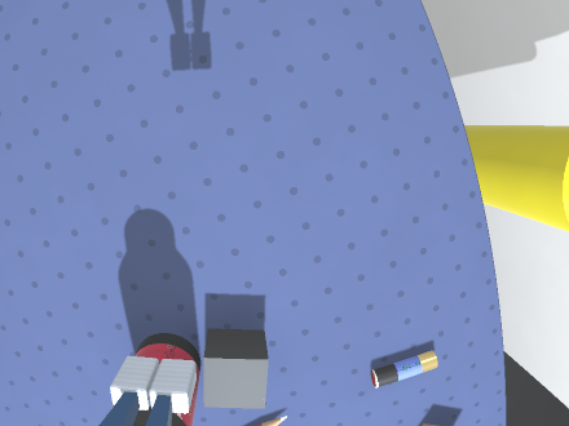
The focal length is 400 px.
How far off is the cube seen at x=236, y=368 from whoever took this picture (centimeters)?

The distance between the lens and the cube seen at x=236, y=368 is 23.0 centimeters.

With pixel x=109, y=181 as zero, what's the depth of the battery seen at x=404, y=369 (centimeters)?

In this image, the battery seen at x=404, y=369 is behind pixel x=109, y=181 by roughly 3.8 centimeters.

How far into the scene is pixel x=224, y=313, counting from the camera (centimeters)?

In camera coordinates, pixel x=224, y=313 has a depth of 26.3 centimeters.

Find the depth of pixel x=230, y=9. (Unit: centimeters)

The photo places pixel x=230, y=9 at a depth of 22.5 centimeters.

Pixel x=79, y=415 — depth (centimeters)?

Measured from the camera, pixel x=79, y=415 is 26.9 centimeters away.

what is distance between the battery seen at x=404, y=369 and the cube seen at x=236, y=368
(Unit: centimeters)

The battery seen at x=404, y=369 and the cube seen at x=236, y=368 sit about 12.7 centimeters from each other.

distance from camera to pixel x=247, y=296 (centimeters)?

Pixel x=247, y=296 lies at roughly 26.2 centimeters from the camera.

